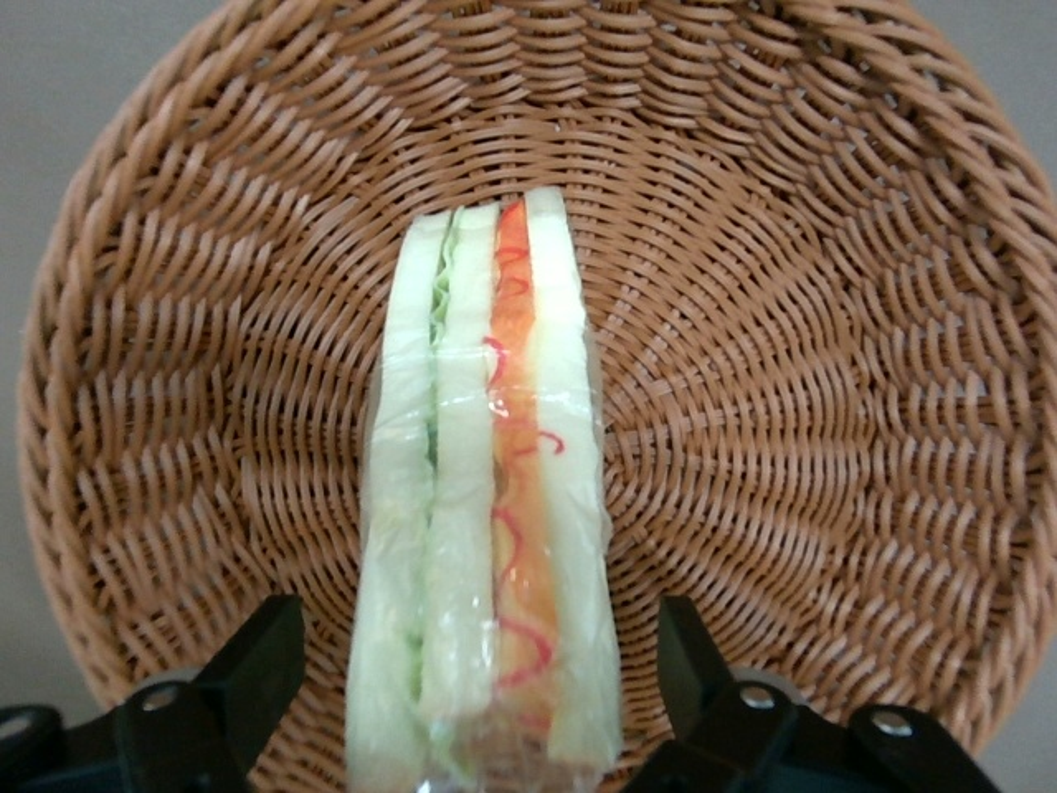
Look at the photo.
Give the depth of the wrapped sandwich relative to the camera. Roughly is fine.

4in.

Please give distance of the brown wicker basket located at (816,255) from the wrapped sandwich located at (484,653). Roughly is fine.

7in.

